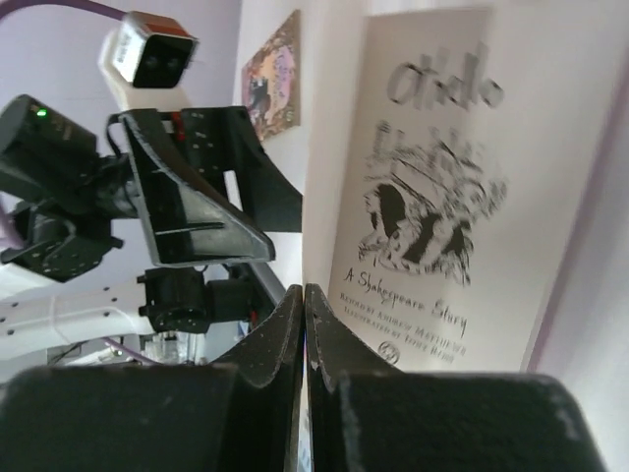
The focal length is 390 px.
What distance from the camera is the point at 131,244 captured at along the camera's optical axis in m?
0.79

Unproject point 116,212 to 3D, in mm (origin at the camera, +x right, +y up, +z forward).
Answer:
(-160, 21, 310)

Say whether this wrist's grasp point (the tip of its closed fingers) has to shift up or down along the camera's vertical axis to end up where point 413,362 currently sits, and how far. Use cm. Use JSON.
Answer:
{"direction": "down", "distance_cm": 5.7}

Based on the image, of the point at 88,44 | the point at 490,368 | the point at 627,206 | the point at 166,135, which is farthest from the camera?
the point at 88,44

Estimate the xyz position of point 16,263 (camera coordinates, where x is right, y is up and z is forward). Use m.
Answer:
(-0.257, -0.020, 0.327)

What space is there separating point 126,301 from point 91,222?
180 mm

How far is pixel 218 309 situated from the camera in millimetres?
531

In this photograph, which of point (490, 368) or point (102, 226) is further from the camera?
point (102, 226)

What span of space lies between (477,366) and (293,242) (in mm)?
276

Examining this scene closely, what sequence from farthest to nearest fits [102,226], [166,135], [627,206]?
[102,226], [166,135], [627,206]

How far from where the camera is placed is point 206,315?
515mm

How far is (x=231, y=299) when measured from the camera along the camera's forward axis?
0.54 metres

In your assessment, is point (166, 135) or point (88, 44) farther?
point (88, 44)

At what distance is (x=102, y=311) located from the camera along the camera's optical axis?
18.26 inches

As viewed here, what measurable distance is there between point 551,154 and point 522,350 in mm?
100

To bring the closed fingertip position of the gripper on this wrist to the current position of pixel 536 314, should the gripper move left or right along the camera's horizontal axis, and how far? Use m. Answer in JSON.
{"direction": "right", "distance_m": 0.116}

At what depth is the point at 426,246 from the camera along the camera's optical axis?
23.6 centimetres

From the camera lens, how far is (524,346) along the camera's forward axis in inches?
7.81

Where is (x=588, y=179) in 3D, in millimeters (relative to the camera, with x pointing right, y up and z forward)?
(123, 27, 171)

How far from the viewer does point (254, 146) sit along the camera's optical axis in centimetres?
29.9

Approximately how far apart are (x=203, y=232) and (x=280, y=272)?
26.0 centimetres

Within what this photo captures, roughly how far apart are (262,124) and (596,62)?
1.367ft

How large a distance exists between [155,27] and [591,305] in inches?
11.39

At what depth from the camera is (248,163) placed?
0.977ft

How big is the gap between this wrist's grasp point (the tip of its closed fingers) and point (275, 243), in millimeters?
361

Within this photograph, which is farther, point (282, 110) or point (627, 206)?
point (282, 110)

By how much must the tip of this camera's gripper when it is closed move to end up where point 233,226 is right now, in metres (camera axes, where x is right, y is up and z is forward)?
(-0.044, 0.028, 0.080)
